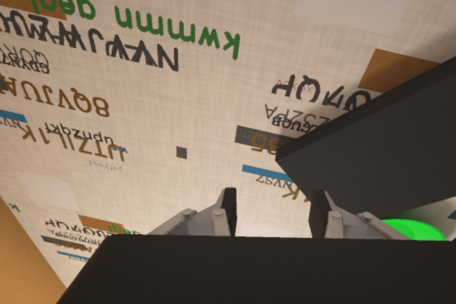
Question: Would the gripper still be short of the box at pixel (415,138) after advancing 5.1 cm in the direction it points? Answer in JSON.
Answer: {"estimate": true}

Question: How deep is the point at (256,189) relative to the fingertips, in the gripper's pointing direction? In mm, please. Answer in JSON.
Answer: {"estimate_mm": 167}

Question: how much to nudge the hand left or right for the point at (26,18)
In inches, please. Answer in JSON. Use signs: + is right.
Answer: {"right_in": -9.3}

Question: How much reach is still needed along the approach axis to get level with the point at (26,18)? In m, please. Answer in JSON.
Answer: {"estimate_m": 0.154}

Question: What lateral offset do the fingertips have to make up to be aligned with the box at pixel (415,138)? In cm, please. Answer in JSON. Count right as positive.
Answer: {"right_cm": 14.2}

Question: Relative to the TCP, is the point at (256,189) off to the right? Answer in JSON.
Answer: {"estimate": false}

